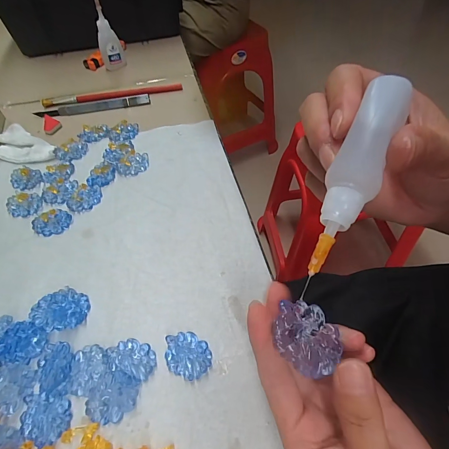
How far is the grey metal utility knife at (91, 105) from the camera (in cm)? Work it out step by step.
Edge pixels: (34, 114), (150, 100)
True span across the line of sight ≈ 16.0 cm
Apparent span = √((150 − 34)² + (114 − 100)²) = 117 px
Focal length ≈ 300 px
Distance = focal length × true span ÷ apparent span = 300 × 16.0 ÷ 117 = 41.0 cm
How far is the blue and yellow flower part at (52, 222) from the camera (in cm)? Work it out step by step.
Edge pixels: (31, 226), (72, 218)
True span across the line of sight ≈ 4.2 cm
Apparent span = √((72 − 31)² + (226 − 218)²) = 42 px
Distance = focal length × true span ÷ apparent span = 300 × 4.2 ÷ 42 = 30.0 cm
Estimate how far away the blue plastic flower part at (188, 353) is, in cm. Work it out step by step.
Edge pixels: (188, 331), (188, 381)
True span across the line of sight ≈ 3.7 cm
Apparent span = 381 − 331 = 50 px
Distance = focal length × true span ÷ apparent span = 300 × 3.7 ÷ 50 = 22.2 cm
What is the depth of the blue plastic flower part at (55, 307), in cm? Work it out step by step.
Edge pixels: (30, 321), (89, 301)
True span across the line of sight ≈ 5.0 cm
Apparent span = √((89 − 30)² + (321 − 301)²) = 62 px
Distance = focal length × true span ÷ apparent span = 300 × 5.0 ÷ 62 = 24.2 cm
